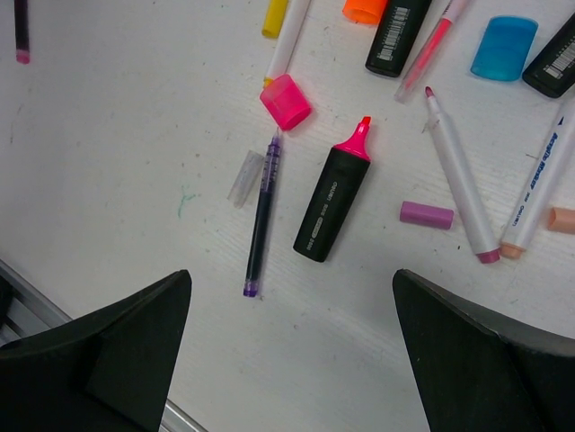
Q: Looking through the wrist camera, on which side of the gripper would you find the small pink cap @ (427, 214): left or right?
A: right
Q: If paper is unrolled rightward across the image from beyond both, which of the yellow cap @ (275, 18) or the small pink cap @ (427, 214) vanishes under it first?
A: the yellow cap
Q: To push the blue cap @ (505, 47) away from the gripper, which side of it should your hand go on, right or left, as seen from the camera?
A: left
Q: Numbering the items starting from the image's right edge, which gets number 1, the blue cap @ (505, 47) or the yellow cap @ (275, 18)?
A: the blue cap
